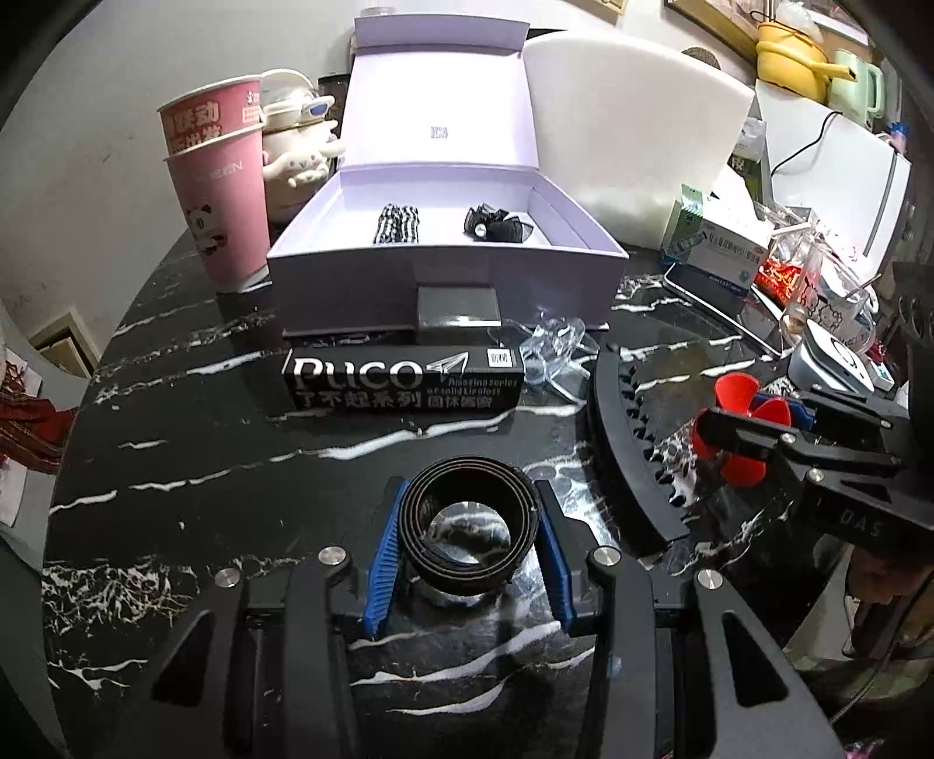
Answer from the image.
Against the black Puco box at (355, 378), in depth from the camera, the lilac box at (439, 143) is farther.
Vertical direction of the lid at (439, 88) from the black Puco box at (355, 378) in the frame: up
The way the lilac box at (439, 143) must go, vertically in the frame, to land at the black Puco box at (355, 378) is down.
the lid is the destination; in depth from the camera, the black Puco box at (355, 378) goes farther
